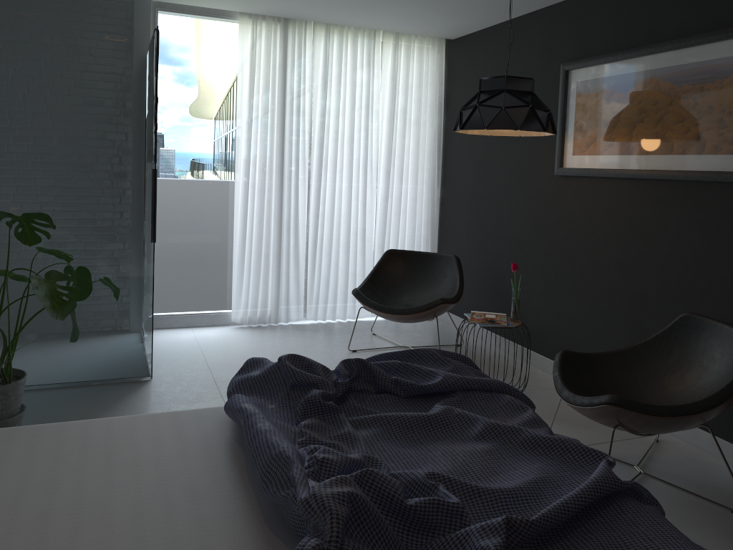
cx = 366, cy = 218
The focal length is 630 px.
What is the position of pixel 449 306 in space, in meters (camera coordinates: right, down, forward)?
(0.57, 0.61, 4.39)

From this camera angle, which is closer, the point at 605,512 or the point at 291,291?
the point at 605,512

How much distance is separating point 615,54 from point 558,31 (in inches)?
24.9

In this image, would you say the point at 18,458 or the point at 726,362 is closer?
the point at 18,458

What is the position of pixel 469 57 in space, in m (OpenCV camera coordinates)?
(0.86, -1.34, 5.26)

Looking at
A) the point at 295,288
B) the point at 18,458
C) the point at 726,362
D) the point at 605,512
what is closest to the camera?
the point at 605,512

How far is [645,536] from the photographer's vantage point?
4.70 feet

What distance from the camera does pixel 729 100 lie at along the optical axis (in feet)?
9.89

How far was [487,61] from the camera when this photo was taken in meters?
5.00

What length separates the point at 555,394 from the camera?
12.7ft

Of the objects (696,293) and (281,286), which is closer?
(696,293)

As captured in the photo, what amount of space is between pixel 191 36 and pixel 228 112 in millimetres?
640

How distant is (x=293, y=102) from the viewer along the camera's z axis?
5.13 m

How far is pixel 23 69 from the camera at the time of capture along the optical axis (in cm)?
343

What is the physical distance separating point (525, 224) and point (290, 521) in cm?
337

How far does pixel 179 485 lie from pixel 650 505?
1233 millimetres

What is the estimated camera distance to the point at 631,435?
3.30m

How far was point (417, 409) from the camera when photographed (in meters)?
2.10

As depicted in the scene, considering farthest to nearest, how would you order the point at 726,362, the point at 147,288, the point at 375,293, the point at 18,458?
1. the point at 375,293
2. the point at 147,288
3. the point at 726,362
4. the point at 18,458

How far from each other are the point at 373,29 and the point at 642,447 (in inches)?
147

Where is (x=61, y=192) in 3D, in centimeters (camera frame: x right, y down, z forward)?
(-171, -15, 355)

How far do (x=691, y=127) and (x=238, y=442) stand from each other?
2659 millimetres

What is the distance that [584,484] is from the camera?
1.52 metres
